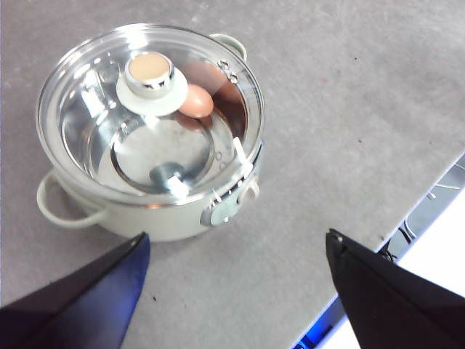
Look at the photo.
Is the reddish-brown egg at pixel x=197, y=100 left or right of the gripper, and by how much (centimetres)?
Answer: left: 5.5 cm
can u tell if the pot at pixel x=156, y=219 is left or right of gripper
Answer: left
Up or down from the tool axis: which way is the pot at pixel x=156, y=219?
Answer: down
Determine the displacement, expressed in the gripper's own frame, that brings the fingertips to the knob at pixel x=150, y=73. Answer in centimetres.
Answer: left: 8.2 cm, up: 5.3 cm, forward: 21.0 cm
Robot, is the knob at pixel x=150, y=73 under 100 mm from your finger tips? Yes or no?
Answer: no
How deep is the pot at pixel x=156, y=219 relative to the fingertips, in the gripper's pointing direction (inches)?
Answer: 7.2 in
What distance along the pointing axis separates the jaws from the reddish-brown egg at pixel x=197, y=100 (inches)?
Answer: 13.3 in
